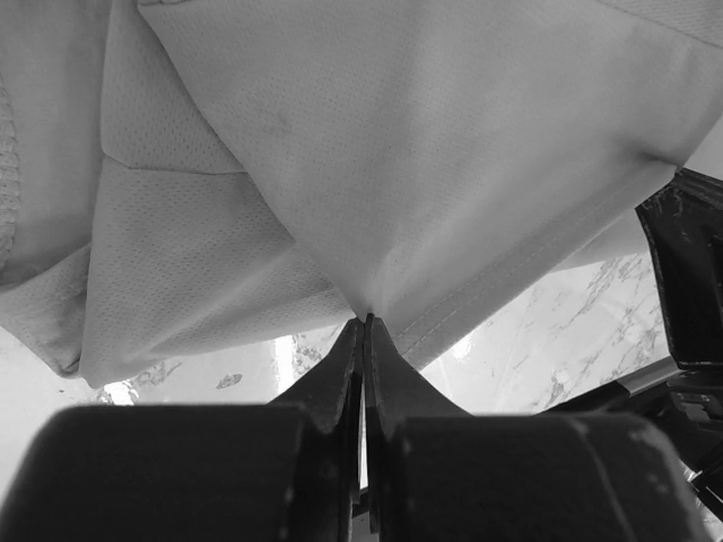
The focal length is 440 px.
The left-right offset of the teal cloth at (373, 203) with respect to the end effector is 0.3 cm to the right.
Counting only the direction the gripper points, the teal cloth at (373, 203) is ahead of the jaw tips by 2.6 cm.
